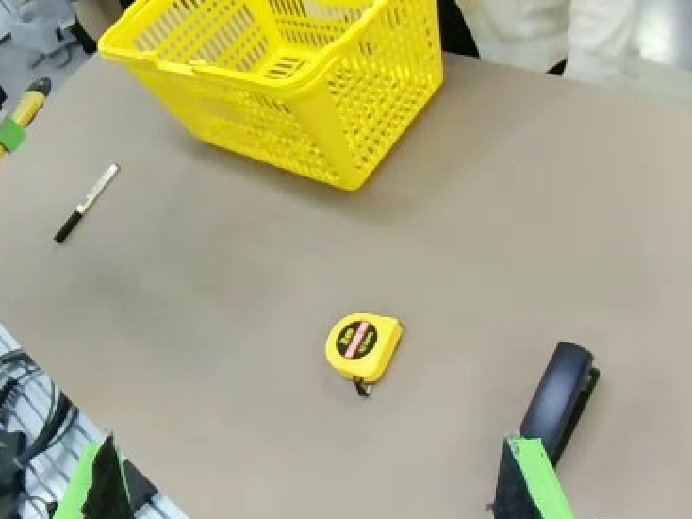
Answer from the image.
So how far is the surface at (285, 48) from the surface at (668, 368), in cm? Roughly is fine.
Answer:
64 centimetres
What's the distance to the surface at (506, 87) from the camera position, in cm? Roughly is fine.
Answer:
75 centimetres
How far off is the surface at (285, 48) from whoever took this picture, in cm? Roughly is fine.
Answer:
89 centimetres
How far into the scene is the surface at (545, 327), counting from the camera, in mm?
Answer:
570 millimetres
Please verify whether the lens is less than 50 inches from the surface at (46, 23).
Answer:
no
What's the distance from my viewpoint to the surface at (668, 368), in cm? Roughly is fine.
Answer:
50 centimetres
